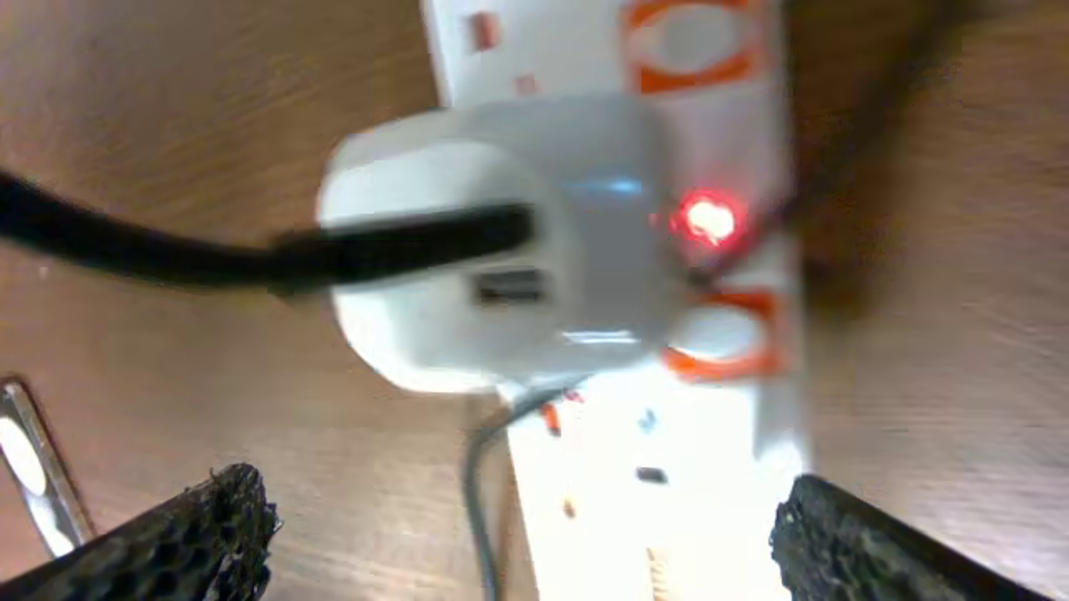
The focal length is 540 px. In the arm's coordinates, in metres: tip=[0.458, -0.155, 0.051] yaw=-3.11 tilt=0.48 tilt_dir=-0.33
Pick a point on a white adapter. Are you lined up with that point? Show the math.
White adapter: pixel (475, 331)
Spot straight below the gripper: (590, 422)
Gap right in the picture ≈ -0.008 m
Gap up in the picture ≈ 0.031 m
Picture right, in the arm's axes = (cos(yaw), sin(yaw)) = (cos(-3.11), sin(-3.11)) = (-1.000, -0.032)
Picture up, in the arm's axes = (-sin(yaw), cos(yaw)) = (0.032, -1.000)
Move = gap right × picture right + gap up × picture up = -0.008 × (-1.000, -0.032) + 0.031 × (0.032, -1.000) = (0.009, -0.031) m
New position = tip + move = (0.458, -0.155) + (0.009, -0.031) = (0.467, -0.186) m
Distance to move = √(0.009² + (-0.031)²) = 0.032 m
Lined up (within 0.02 m)? 0.032 ≥ 0.02, so no
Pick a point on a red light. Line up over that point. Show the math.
Red light: pixel (710, 217)
Spot straight below the gripper: (590, 422)
Gap right in the picture ≈ 0.023 m
Gap up in the picture ≈ 0.047 m
Picture right, in the arm's axes = (cos(yaw), sin(yaw)) = (cos(-3.11), sin(-3.11)) = (-1.000, -0.032)
Picture up, in the arm's axes = (-sin(yaw), cos(yaw)) = (0.032, -1.000)
Move = gap right × picture right + gap up × picture up = 0.023 × (-1.000, -0.032) + 0.047 × (0.032, -1.000) = (-0.021, -0.048) m
New position = tip + move = (0.458, -0.155) + (-0.021, -0.048) = (0.437, -0.203) m
Distance to move = √((-0.021)² + (-0.048)²) = 0.052 m
Already lined up (within 0.02 m)? 0.052 ≥ 0.02, so no
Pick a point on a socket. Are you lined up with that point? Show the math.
Socket: pixel (653, 476)
Spot straight below the gripper: (590, 422)
Gap right in the picture ≈ 0.015 m
Gap up in the picture ≈ -0.008 m
Picture right, in the arm's axes = (cos(yaw), sin(yaw)) = (cos(-3.11), sin(-3.11)) = (-1.000, -0.032)
Picture up, in the arm's axes = (-sin(yaw), cos(yaw)) = (0.032, -1.000)
Move = gap right × picture right + gap up × picture up = 0.015 × (-1.000, -0.032) + (-0.008) × (0.032, -1.000) = (-0.015, 0.008) m
New position = tip + move = (0.458, -0.155) + (-0.015, 0.008) = (0.443, -0.147) m
Distance to move = √((-0.015)² + 0.008²) = 0.017 m
Lined up (within 0.02 m)? 0.017 < 0.02, so yes
